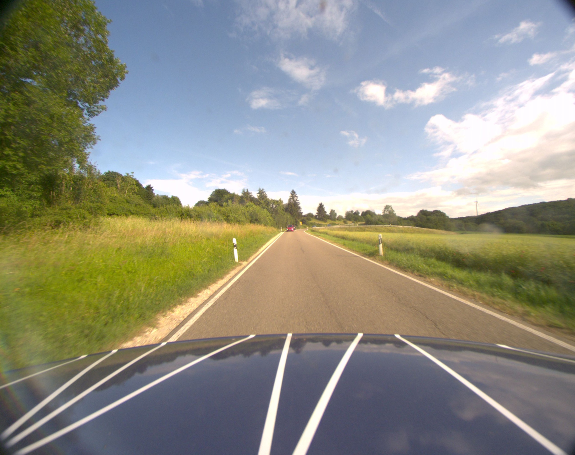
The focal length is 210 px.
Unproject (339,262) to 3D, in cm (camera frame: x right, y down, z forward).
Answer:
(228, 154, 908)

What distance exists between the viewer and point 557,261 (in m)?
4.69

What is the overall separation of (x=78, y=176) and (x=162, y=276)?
1205 cm

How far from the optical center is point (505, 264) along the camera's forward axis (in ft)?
18.5

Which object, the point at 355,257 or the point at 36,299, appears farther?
the point at 355,257

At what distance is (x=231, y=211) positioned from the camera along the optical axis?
81.1 ft

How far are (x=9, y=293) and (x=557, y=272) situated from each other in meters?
10.1

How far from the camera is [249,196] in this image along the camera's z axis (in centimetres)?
6241

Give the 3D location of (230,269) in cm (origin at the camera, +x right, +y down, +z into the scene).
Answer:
(-221, 162, 819)

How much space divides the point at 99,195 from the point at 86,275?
11.9m

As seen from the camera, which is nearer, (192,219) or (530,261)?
(530,261)

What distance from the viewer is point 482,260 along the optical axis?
5.94 metres

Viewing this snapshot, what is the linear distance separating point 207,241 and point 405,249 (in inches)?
400

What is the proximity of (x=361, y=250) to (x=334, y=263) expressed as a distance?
4.03 meters

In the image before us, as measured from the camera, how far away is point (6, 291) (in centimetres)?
344

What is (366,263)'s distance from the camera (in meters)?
8.66

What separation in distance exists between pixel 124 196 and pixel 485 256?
5407cm

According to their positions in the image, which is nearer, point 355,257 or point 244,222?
point 355,257

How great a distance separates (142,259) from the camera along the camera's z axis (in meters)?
6.41

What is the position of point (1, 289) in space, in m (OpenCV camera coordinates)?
(-4.30, 0.94, 3.18)

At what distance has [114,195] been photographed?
4288 cm

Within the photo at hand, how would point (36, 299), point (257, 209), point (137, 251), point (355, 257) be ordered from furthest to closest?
point (257, 209) → point (355, 257) → point (137, 251) → point (36, 299)

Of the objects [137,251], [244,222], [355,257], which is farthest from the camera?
[244,222]
